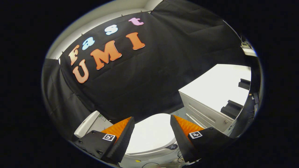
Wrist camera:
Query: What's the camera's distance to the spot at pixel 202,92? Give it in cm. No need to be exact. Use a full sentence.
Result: From where the picture was taken, the spot at pixel 202,92 is about 32 cm away.
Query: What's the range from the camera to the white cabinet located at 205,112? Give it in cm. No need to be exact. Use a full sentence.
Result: The camera's distance to the white cabinet located at 205,112 comes out to 27 cm.
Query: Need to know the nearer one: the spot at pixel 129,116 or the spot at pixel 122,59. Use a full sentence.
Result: When the spot at pixel 129,116 and the spot at pixel 122,59 are compared by distance to the camera, the closer is the spot at pixel 122,59.
